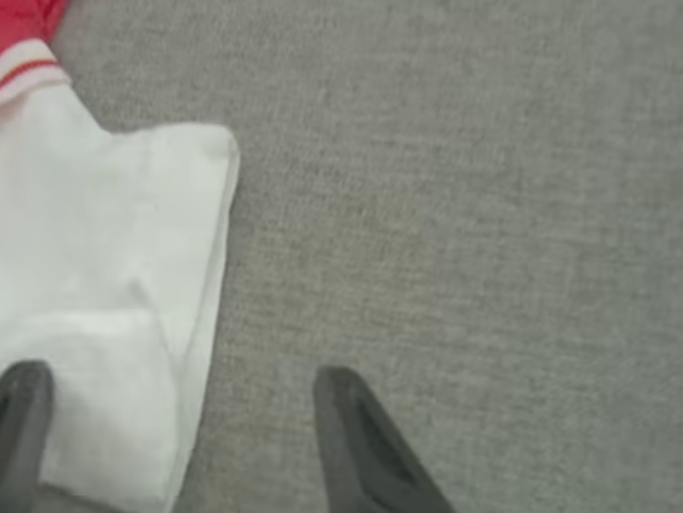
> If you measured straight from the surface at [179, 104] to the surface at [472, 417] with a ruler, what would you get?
8.7 cm
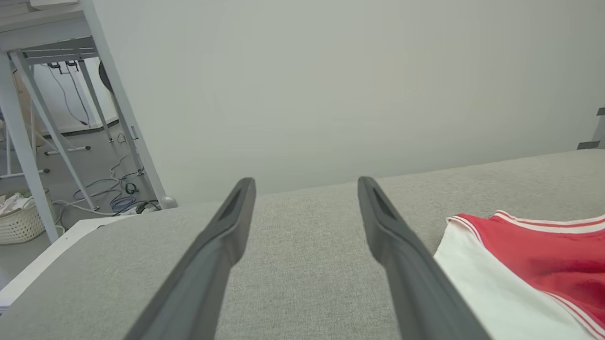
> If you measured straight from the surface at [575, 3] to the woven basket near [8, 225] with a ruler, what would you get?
190.7 cm
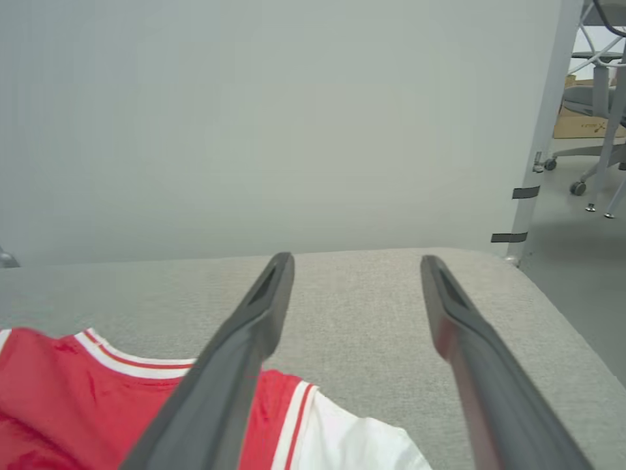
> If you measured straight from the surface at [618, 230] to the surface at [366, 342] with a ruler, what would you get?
145.0 cm
